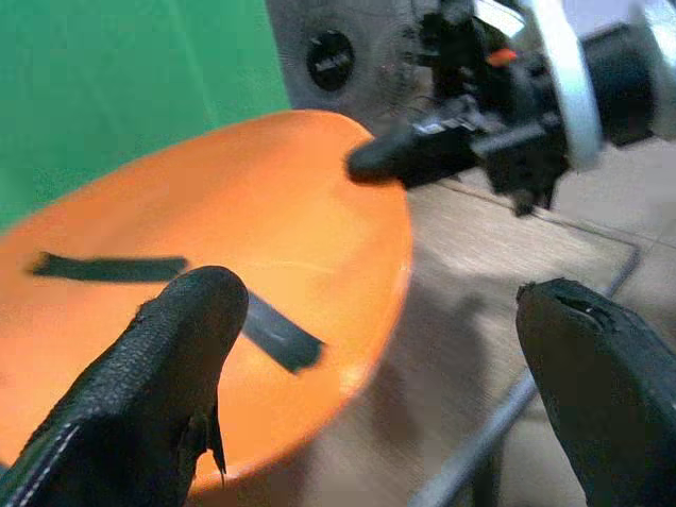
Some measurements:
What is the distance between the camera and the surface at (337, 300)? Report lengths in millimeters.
191 millimeters.
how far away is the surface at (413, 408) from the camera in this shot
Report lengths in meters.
0.207 meters.
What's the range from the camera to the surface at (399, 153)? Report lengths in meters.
0.202 meters.
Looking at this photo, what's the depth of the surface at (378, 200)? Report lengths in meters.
0.212 meters.
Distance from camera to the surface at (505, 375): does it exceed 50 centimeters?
No.
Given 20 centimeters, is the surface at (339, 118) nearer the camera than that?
No.
